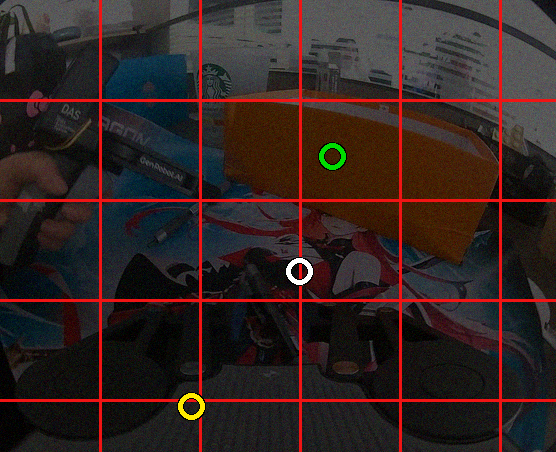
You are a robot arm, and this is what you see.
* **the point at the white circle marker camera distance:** 20cm
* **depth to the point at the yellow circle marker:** 4cm
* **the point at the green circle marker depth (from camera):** 22cm
